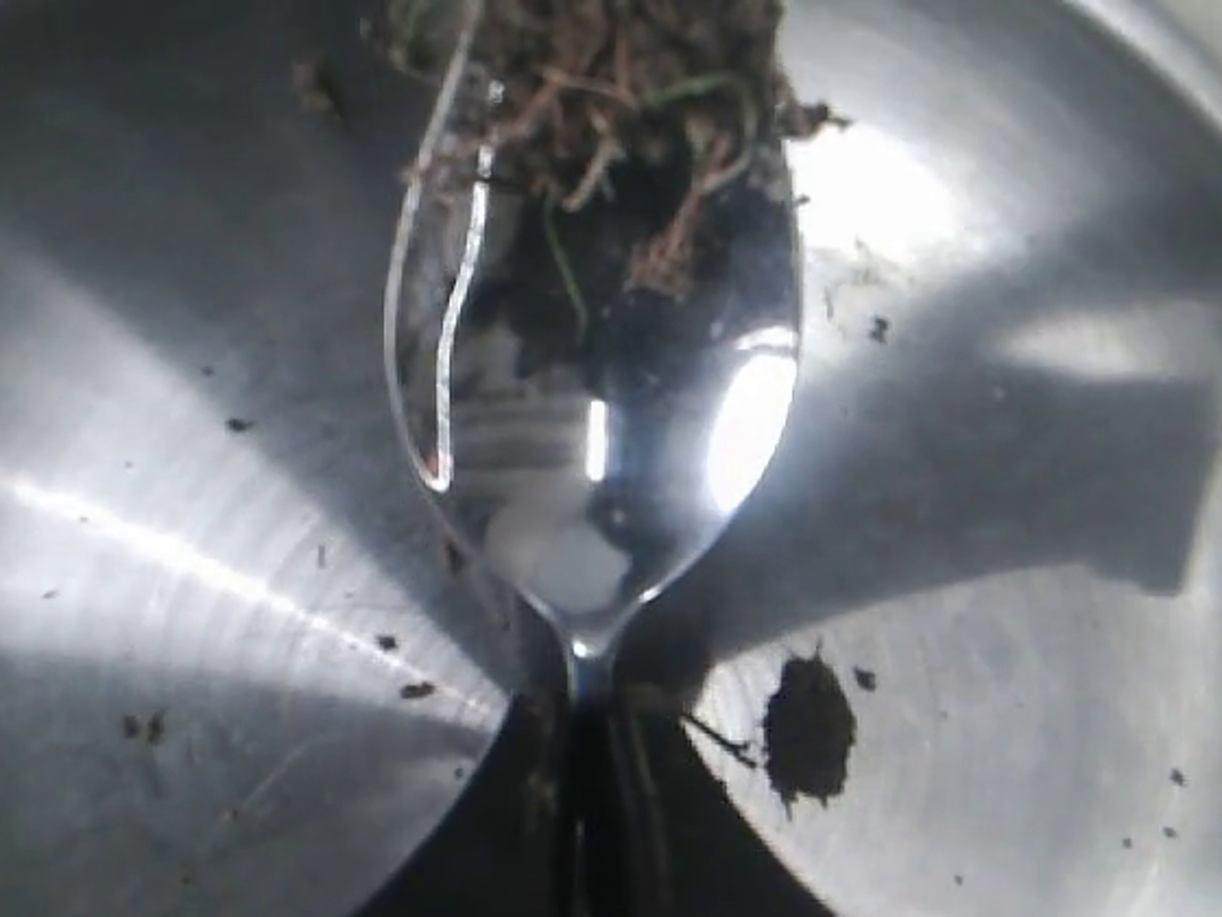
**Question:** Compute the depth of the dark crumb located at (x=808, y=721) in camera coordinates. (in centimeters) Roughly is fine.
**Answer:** 13 cm

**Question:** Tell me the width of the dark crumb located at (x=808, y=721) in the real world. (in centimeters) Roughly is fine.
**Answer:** 1 cm

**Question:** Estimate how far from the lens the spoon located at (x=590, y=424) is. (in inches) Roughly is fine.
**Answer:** 4 in

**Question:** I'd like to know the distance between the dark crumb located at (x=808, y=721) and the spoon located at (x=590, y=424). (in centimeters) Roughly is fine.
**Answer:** 5 cm

